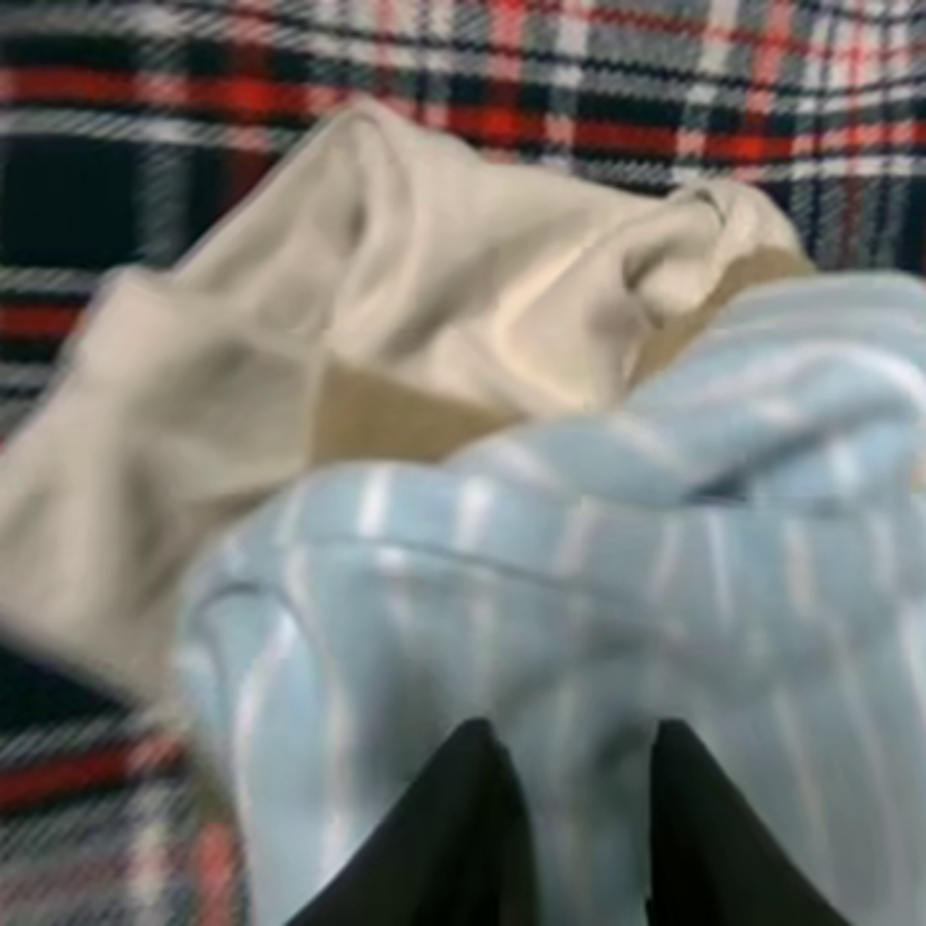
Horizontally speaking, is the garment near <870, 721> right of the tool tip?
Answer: yes
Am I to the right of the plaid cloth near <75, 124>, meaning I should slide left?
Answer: yes
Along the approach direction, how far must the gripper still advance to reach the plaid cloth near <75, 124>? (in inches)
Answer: roughly 2.4in
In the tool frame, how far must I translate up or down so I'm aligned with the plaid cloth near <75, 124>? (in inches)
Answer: 2.5in up
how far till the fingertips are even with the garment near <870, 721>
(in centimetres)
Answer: roughly 0.8cm
